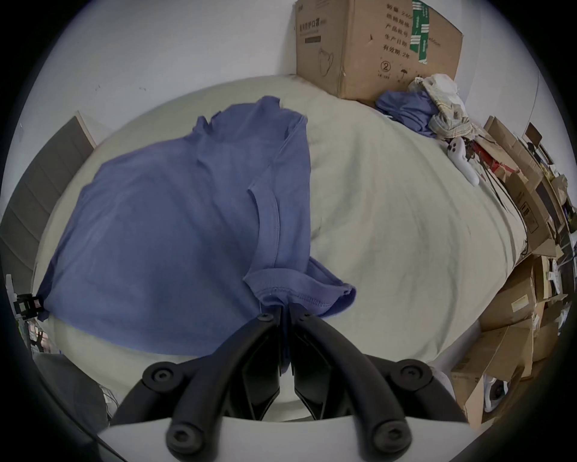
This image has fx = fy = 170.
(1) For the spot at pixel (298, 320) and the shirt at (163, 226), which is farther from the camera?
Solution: the shirt at (163, 226)
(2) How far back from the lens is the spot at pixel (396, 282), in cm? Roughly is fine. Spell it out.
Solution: thirteen centimetres
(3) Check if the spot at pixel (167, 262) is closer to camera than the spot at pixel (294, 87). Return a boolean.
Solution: true
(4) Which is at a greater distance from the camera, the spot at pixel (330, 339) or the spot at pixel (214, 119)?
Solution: the spot at pixel (214, 119)
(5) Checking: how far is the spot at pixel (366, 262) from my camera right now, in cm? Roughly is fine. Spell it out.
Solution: fourteen centimetres
